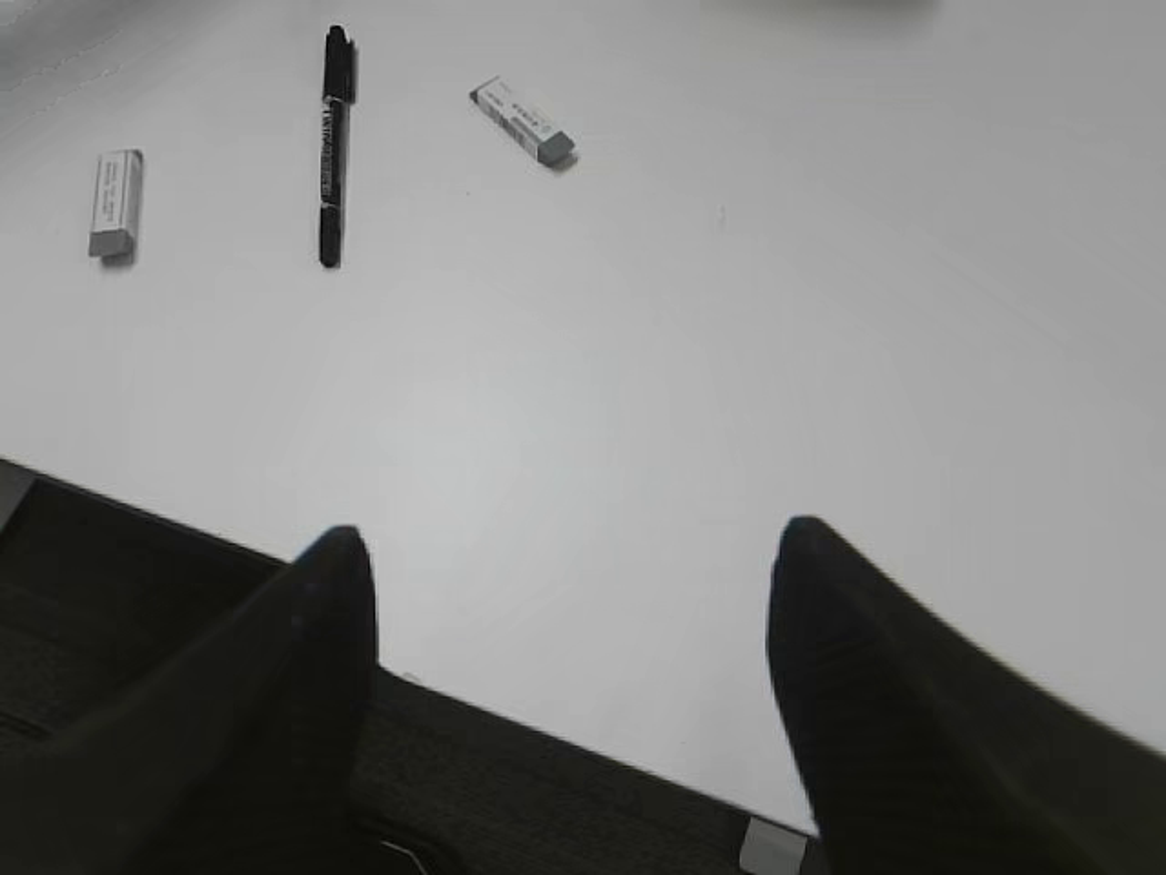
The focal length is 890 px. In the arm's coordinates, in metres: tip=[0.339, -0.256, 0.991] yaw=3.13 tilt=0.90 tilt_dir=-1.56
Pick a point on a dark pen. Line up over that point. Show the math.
Dark pen: pixel (337, 50)
Spot straight below the gripper: (589, 754)
Offset right in the image ≈ -0.117 m
Offset up in the image ≈ 0.323 m
Image right, in the arm's axes = (cos(yaw), sin(yaw)) = (cos(3.13), sin(3.13)) = (-1.000, 0.012)
Image up, in the arm's axes = (-sin(yaw), cos(yaw)) = (-0.012, -1.000)
Move = offset right × image right + offset up × image up = -0.117 × (-1.000, 0.012) + 0.323 × (-0.012, -1.000) = (0.113, -0.324) m
Target = tip + move = (0.339, -0.256) + (0.113, -0.324) = (0.452, -0.580) m
Length of the move = √(0.113² + (-0.324)²) = 0.343 m
Lined up before moving (within 0.02 m)? 0.343 ≥ 0.02, so no
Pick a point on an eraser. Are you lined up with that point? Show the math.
Eraser: pixel (119, 168)
Spot straight below the gripper: (589, 754)
Offset right in the image ≈ -0.208 m
Offset up in the image ≈ 0.251 m
Image right, in the arm's axes = (cos(yaw), sin(yaw)) = (cos(3.13), sin(3.13)) = (-1.000, 0.012)
Image up, in the arm's axes = (-sin(yaw), cos(yaw)) = (-0.012, -1.000)
Move = offset right × image right + offset up × image up = -0.208 × (-1.000, 0.012) + 0.251 × (-0.012, -1.000) = (0.205, -0.253) m
Target = tip + move = (0.339, -0.256) + (0.205, -0.253) = (0.544, -0.509) m
Length of the move = √(0.205² + (-0.253)²) = 0.326 m
Lined up (within 0.02 m)? 0.326 ≥ 0.02, so no
